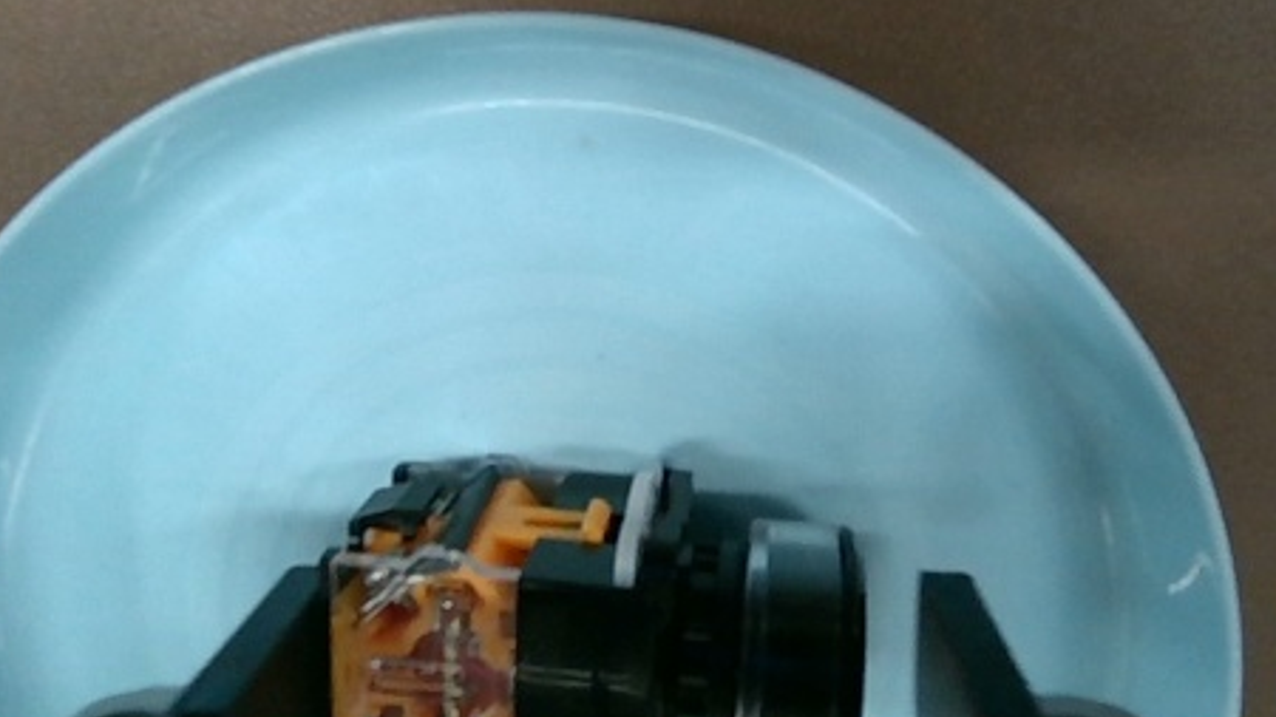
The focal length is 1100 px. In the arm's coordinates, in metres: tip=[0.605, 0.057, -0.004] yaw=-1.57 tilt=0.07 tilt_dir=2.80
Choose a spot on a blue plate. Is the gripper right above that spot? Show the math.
Blue plate: at (579, 242)
Going straight down, the gripper lands at: (629, 642)
Offset right in the image ≈ -0.004 m
Offset up in the image ≈ 0.063 m
Image right, in the arm's axes = (cos(yaw), sin(yaw)) = (cos(-1.57), sin(-1.57)) = (0.001, -1.000)
Image up, in the arm's axes = (-sin(yaw), cos(yaw)) = (1.000, 0.001)
Move = offset right × image right + offset up × image up = -0.004 × (0.001, -1.000) + 0.063 × (1.000, 0.001) = (0.063, 0.004) m
New position = tip + move = (0.605, 0.057) + (0.063, 0.004) = (0.668, 0.061) m
Length of the move = √(0.063² + 0.004²) = 0.063 m
Lined up (within 0.02 m)? 0.063 ≥ 0.02, so no
